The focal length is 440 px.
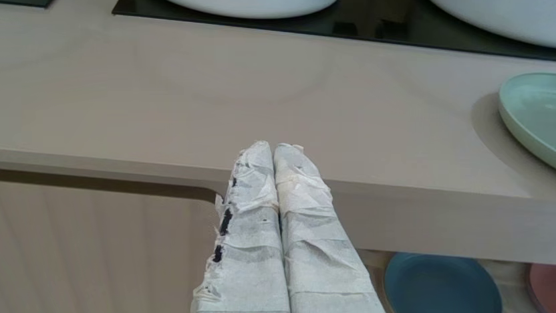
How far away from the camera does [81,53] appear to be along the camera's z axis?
46.3cm

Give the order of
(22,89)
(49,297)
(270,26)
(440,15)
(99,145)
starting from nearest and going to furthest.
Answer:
(99,145) < (22,89) < (49,297) < (270,26) < (440,15)

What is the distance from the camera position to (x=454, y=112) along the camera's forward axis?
1.601 ft

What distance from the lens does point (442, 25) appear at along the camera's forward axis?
65.9cm

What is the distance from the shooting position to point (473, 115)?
48.9cm

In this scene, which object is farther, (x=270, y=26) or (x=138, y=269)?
(x=270, y=26)

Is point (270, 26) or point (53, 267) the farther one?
point (270, 26)

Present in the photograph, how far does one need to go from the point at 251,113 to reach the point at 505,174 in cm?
24.0

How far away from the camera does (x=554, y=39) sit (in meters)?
0.625

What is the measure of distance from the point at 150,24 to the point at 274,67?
170mm

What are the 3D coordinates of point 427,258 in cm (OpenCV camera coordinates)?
(27.1, 18.7, 81.2)

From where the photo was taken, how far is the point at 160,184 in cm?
37.0

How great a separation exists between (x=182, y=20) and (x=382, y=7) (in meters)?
0.302

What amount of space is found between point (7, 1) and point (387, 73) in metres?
0.477

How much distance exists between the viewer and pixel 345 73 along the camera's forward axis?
51.4 centimetres

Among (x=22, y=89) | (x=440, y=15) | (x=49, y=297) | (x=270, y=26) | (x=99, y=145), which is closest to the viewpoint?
(x=99, y=145)

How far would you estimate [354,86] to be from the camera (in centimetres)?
49.6

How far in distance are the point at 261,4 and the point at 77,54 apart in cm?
23.4

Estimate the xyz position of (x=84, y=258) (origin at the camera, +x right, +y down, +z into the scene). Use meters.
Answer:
(-0.194, 0.102, 0.416)

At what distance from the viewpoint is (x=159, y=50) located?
19.34 inches

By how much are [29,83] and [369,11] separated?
47.0cm

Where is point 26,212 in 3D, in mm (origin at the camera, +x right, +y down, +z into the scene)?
(-228, 50, 373)

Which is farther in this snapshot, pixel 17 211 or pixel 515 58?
pixel 515 58
